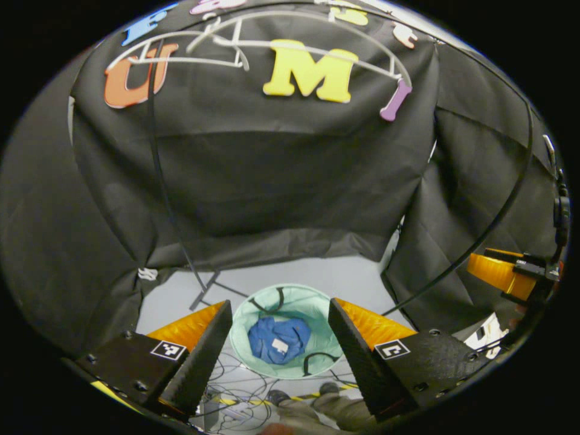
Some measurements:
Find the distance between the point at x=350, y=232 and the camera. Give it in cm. Approx. 127.8 cm.
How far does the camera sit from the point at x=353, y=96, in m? Approx. 0.578 m.
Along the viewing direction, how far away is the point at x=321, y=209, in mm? Approx. 1045 mm.
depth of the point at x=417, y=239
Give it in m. Approx. 1.093 m.
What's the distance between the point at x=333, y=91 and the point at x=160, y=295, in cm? Approx. 151.7 cm.
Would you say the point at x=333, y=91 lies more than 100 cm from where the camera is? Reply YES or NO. NO.
